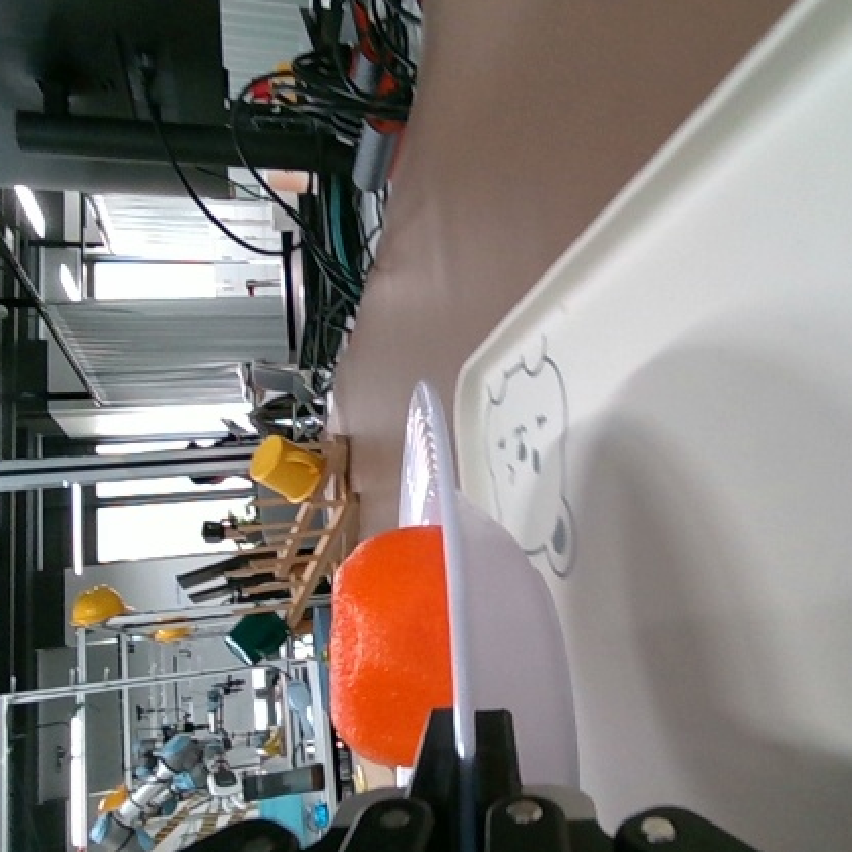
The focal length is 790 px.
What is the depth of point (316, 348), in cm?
110.9
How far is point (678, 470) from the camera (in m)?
0.231
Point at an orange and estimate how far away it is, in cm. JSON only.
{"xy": [389, 647], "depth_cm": 20.5}
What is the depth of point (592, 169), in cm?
28.3
